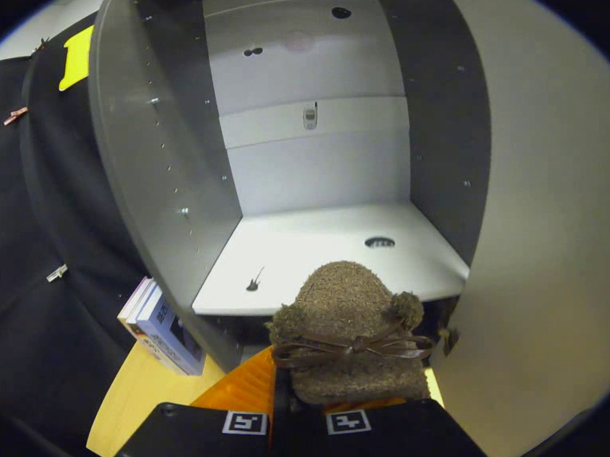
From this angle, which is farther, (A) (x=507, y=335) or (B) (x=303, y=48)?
(B) (x=303, y=48)

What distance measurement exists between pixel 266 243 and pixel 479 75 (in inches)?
15.18

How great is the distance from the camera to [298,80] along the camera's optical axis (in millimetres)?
391

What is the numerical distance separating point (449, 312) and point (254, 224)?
1.213 ft

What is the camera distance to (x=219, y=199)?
410 mm

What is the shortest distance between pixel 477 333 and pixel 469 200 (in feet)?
0.58

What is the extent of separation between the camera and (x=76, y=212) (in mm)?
580

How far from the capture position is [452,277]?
0.27 meters

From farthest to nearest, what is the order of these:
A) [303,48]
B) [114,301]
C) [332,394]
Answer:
1. [114,301]
2. [303,48]
3. [332,394]

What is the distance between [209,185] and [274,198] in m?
0.16

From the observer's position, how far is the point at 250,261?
0.36m

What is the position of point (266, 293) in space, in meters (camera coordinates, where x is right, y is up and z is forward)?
(-0.045, -0.086, 0.288)

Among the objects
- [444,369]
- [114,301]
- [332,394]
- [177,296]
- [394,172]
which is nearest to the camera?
[332,394]

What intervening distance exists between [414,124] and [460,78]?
0.617 feet

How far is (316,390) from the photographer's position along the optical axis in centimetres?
8.3

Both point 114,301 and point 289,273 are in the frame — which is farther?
point 114,301

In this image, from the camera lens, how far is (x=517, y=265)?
0.549 feet

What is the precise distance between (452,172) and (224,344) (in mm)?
422

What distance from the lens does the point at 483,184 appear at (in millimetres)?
226

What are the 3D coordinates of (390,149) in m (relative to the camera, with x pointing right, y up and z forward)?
(0.161, 0.170, 0.450)

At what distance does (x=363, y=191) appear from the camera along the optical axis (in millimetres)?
496

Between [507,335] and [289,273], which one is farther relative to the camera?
[289,273]

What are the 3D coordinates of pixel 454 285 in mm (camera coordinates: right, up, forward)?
(173, -74, 259)
